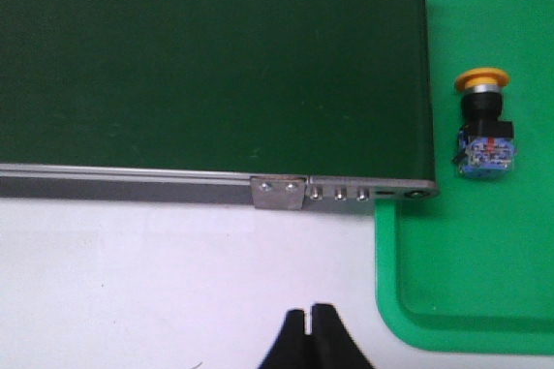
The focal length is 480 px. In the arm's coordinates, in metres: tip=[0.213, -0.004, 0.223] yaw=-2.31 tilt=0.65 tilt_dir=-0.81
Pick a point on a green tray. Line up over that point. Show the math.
Green tray: at (504, 283)
Spot straight below the gripper: (303, 353)
Gap right in the image ~ 0.141 m
Gap up in the image ~ 0.044 m
Image right, in the arm's axes = (cos(yaw), sin(yaw)) = (cos(-2.31), sin(-2.31)) = (-0.674, -0.739)
Image up, in the arm's axes = (-sin(yaw), cos(yaw)) = (0.739, -0.674)
Move = gap right * image right + gap up * image up = 0.141 * (-0.674, -0.739) + 0.044 * (0.739, -0.674) = (-0.063, -0.134) m
New position = tip + move = (0.213, -0.004) + (-0.063, -0.134) = (0.150, -0.138) m
Distance to move = sqrt((-0.063)**2 + (-0.134)**2) = 0.148 m
Lined up before moving (within 0.02 m)? 0.148 >= 0.02, so no
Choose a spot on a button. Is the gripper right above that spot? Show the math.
Button: at (484, 126)
Spot straight below the gripper: (303, 353)
Gap right in the image ~ 0.129 m
Gap up in the image ~ 0.149 m
Image right, in the arm's axes = (cos(yaw), sin(yaw)) = (cos(-2.31), sin(-2.31)) = (-0.674, -0.739)
Image up, in the arm's axes = (-sin(yaw), cos(yaw)) = (0.739, -0.674)
Move = gap right * image right + gap up * image up = 0.129 * (-0.674, -0.739) + 0.149 * (0.739, -0.674) = (0.023, -0.196) m
New position = tip + move = (0.213, -0.004) + (0.023, -0.196) = (0.236, -0.200) m
Distance to move = sqrt(0.023**2 + (-0.196)**2) = 0.197 m
Lined up (within 0.02 m)? 0.197 >= 0.02, so no
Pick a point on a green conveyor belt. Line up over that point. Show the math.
Green conveyor belt: at (213, 80)
Spot straight below the gripper: (303, 353)
Gap right in the image ~ -0.052 m
Gap up in the image ~ 0.158 m
Image right, in the arm's axes = (cos(yaw), sin(yaw)) = (cos(-2.31), sin(-2.31)) = (-0.674, -0.739)
Image up, in the arm's axes = (-sin(yaw), cos(yaw)) = (0.739, -0.674)
Move = gap right * image right + gap up * image up = -0.052 * (-0.674, -0.739) + 0.158 * (0.739, -0.674) = (0.152, -0.068) m
New position = tip + move = (0.213, -0.004) + (0.152, -0.068) = (0.365, -0.072) m
Distance to move = sqrt(0.152**2 + (-0.068)**2) = 0.167 m
Lined up before moving (within 0.02 m)? 0.167 >= 0.02, so no
